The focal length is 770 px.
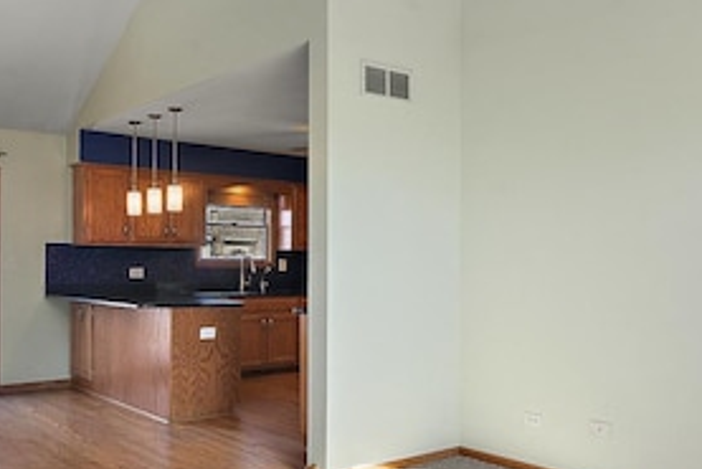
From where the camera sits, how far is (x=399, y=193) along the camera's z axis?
4422 mm

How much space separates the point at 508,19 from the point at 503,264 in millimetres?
1446

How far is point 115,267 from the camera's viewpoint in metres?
7.77

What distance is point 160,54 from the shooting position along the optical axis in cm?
576

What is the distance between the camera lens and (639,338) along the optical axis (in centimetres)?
383

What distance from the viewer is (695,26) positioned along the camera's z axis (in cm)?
364

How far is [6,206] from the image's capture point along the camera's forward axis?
7.07 meters

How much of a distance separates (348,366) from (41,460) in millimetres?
2071

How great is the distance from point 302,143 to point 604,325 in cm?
453

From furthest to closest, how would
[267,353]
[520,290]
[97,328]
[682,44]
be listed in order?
[267,353] > [97,328] > [520,290] > [682,44]

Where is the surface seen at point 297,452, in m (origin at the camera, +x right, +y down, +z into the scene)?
(-0.33, 1.36, 4.80)

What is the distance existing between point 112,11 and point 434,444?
4.18 meters

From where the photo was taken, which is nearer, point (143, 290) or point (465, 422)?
point (465, 422)

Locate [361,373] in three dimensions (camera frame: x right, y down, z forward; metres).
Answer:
(0.06, 0.77, 4.24)

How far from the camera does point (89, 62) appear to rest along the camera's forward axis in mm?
6601

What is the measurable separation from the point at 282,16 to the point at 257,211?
4.26 meters

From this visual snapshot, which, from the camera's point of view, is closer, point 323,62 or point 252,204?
point 323,62

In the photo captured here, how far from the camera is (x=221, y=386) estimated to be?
19.6 feet

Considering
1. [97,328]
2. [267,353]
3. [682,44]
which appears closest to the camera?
[682,44]

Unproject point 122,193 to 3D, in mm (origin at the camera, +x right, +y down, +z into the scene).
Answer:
(-2197, -395, 7426)

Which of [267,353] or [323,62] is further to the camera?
[267,353]

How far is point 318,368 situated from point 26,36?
3.80 metres

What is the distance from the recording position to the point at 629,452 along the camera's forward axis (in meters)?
3.87
